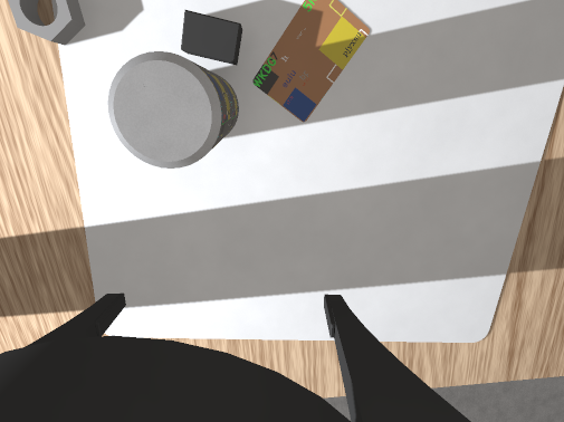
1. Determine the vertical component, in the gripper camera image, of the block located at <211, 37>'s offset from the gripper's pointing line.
up: 4.0 inches
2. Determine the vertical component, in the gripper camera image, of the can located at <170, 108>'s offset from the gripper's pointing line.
up: 2.2 inches
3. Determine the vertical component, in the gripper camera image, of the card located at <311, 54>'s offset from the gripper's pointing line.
up: 3.8 inches
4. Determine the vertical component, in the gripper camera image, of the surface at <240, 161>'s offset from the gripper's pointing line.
up: 0.5 inches
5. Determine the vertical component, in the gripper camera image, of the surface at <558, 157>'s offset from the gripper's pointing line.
up: 0.5 inches
